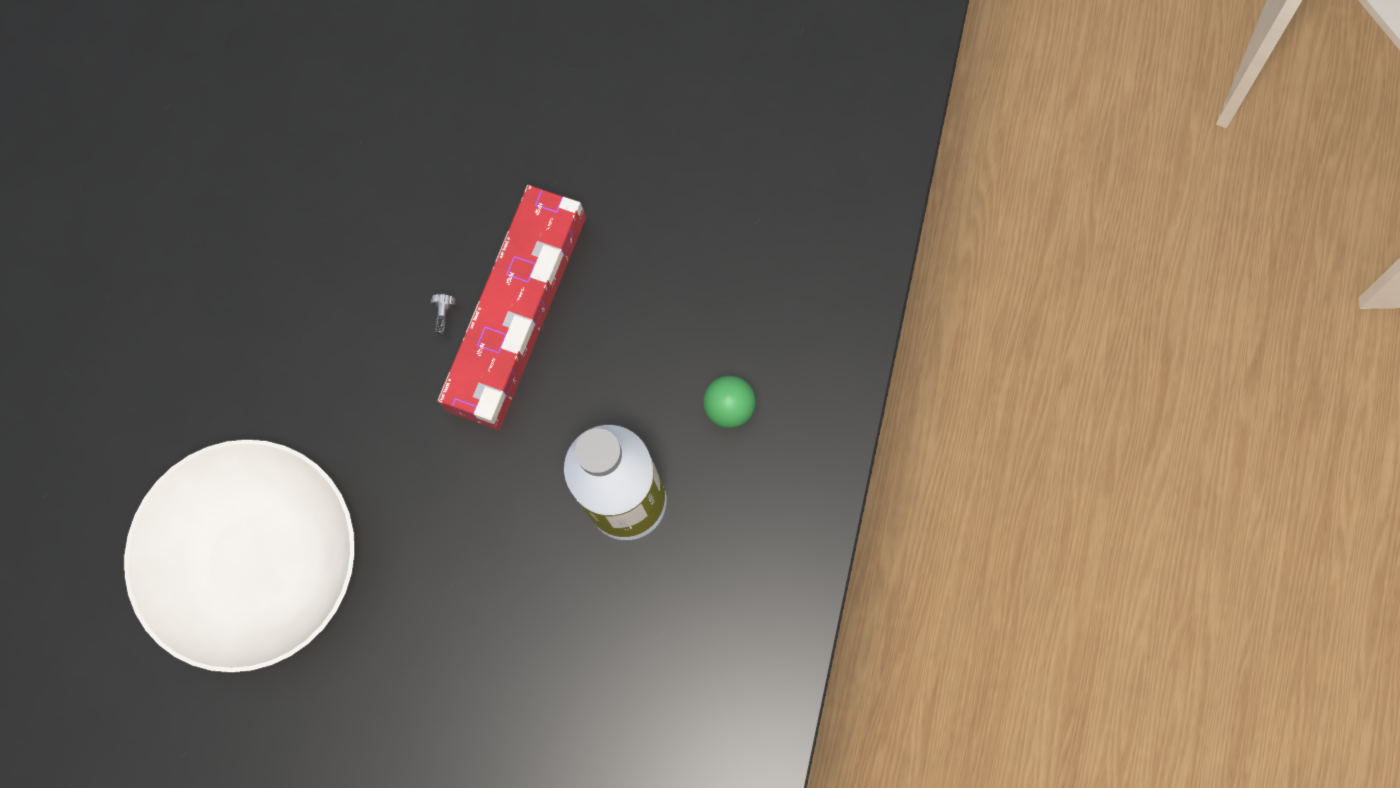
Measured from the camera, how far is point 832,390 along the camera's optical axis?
134.3 centimetres

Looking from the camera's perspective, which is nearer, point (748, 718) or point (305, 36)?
point (748, 718)

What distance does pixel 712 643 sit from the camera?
4.272 ft

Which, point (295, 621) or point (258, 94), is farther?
point (258, 94)

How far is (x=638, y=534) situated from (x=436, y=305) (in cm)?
24.6

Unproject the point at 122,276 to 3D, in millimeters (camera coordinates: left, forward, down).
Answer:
(465, 1403, -95)

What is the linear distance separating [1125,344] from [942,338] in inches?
8.65

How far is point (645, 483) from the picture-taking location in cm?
120.0

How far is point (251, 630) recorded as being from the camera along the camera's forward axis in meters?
1.318

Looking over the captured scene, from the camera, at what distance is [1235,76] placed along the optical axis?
2171 mm

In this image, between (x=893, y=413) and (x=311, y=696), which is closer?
(x=311, y=696)

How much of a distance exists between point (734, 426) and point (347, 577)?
12.16 inches

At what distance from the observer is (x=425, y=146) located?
141.3 cm

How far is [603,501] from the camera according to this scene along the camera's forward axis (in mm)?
1191

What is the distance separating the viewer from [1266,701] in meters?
1.994

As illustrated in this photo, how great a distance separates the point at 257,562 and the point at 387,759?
18.2 cm

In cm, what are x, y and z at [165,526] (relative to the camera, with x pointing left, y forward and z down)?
(40.7, 132.5, 10.1)
